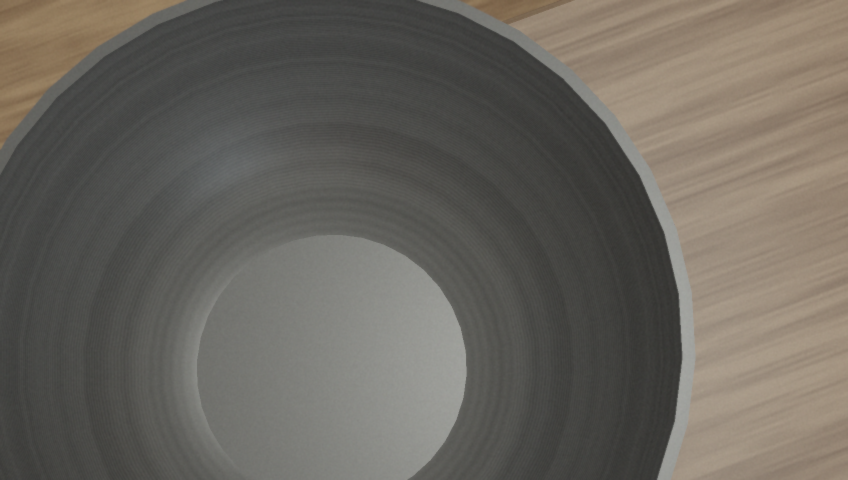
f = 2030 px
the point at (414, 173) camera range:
0.533 m
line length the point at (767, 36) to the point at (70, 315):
0.201 m
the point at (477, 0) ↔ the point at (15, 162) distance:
0.992 m
